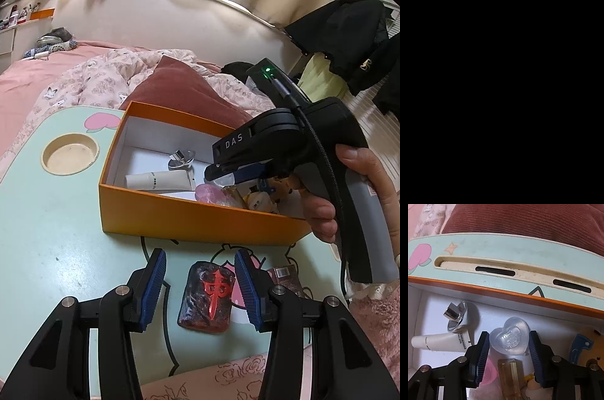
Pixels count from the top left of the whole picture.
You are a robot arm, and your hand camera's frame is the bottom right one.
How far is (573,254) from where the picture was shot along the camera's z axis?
0.262ft

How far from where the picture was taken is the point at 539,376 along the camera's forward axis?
70 millimetres

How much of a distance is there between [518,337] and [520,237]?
8.6 centimetres

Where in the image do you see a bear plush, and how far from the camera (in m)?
(602, 352), 0.083 m

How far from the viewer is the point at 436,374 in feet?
0.214

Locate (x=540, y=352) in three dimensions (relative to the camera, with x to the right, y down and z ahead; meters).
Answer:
(0.024, 0.036, 0.084)

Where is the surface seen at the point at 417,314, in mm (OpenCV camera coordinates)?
(-136, 20, 162)

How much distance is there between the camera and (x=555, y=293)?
0.077 m

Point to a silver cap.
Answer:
(455, 316)

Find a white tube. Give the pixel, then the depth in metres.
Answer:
(440, 343), 0.128 metres

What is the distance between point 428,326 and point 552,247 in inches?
6.94

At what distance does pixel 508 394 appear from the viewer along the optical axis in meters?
0.107

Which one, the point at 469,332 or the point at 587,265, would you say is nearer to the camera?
the point at 587,265

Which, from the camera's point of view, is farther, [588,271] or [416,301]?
[416,301]

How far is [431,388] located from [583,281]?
0.399 ft

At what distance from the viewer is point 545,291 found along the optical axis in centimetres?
7.8

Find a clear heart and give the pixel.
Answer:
(510, 343)

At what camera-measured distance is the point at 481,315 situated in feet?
0.423

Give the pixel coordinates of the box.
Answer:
(488, 289)

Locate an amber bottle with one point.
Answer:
[510, 385]

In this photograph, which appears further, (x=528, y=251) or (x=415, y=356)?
(x=415, y=356)

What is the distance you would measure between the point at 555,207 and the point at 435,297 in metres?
0.179

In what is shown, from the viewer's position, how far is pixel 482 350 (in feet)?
0.304
